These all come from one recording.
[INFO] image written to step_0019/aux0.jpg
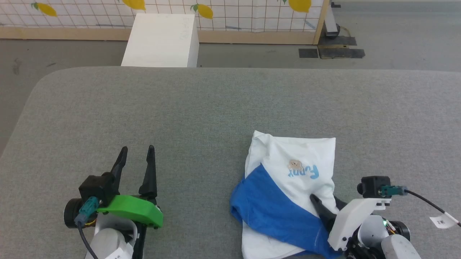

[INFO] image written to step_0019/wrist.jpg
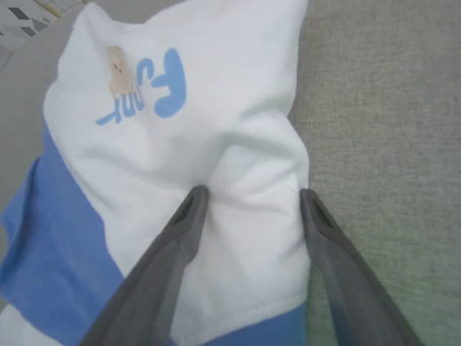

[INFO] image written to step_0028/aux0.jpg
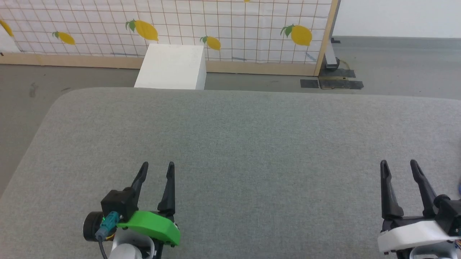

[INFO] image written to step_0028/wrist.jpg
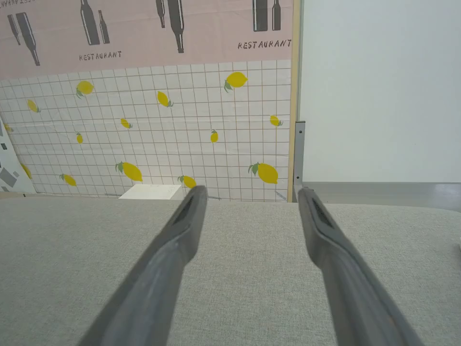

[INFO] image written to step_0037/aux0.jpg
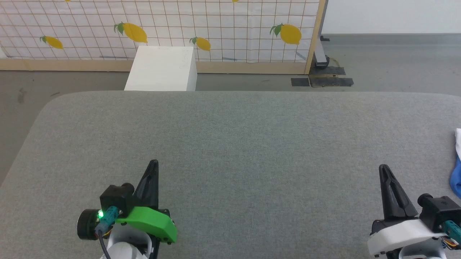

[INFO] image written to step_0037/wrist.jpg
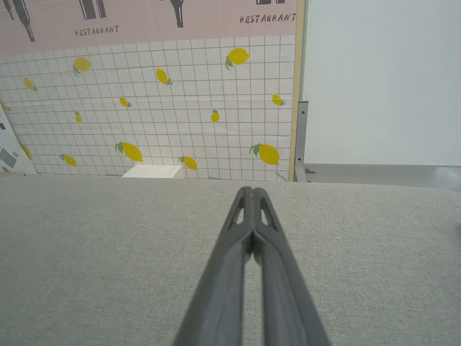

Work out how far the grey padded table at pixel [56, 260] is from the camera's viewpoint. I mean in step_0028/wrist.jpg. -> 334mm
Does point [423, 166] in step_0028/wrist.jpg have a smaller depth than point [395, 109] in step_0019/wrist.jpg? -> no
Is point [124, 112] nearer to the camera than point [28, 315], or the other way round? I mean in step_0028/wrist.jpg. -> point [28, 315]
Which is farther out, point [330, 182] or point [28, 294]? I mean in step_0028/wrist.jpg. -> point [330, 182]
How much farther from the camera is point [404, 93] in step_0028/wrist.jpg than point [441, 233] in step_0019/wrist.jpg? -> 797mm
